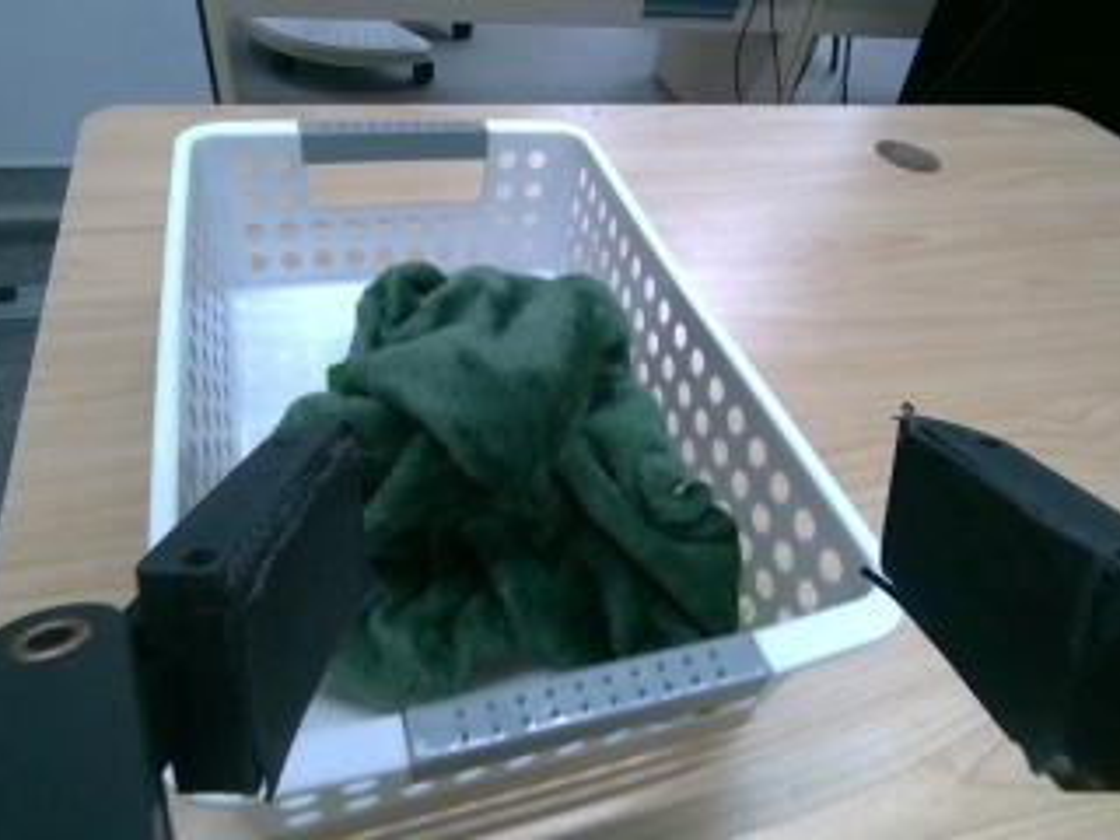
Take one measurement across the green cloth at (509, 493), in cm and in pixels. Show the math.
Real size: about 12.0 cm
Edges: (462, 273), (546, 663)
Size in the image = sqrt((546 - 462)^2 + (663 - 273)^2) = 399 px
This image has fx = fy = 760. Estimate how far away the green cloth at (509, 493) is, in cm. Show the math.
Depth = focal length * real size / size in the image = 760 * 12.0 / 399 = 22.9 cm
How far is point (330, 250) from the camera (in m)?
0.344
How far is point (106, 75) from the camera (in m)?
1.257
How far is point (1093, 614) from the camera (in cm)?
6.7
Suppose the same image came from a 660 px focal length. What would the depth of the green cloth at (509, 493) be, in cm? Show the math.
Depth = focal length * real size / size in the image = 660 * 12.0 / 399 = 19.8 cm
